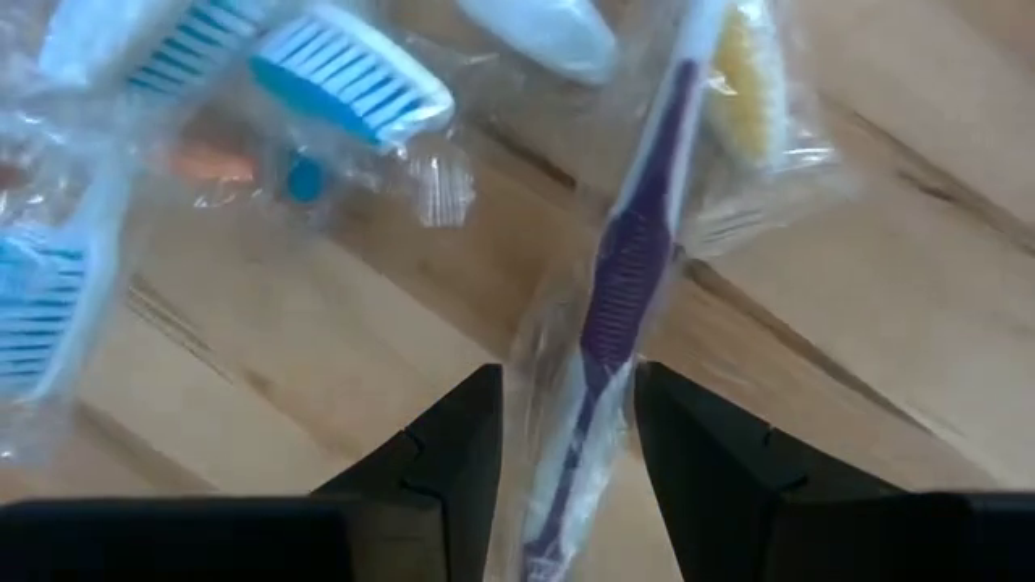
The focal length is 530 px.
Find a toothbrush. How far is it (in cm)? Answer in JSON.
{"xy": [634, 253], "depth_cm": 9.2}
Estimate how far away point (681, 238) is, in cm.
9.7
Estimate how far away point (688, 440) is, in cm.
7.8
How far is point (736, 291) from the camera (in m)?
0.10
